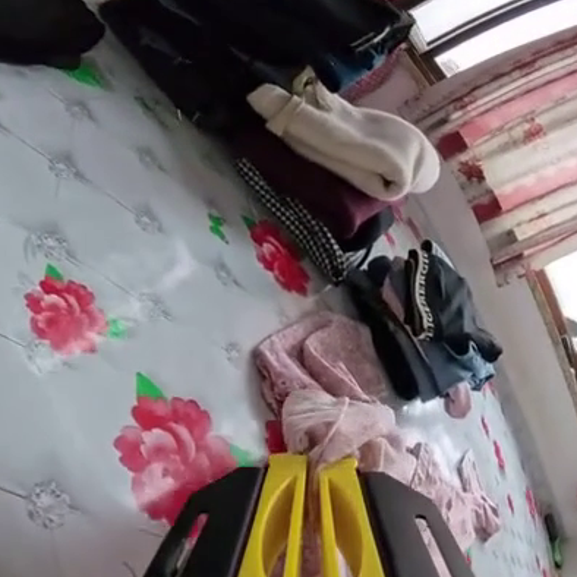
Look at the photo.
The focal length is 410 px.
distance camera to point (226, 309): 56.7 cm.
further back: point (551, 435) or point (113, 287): Point (551, 435).
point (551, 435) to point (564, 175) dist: 134.1 cm.
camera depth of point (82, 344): 37.4 cm.
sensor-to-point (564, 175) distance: 169.1 cm.
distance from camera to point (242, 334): 56.6 cm.
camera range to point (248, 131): 75.8 cm.
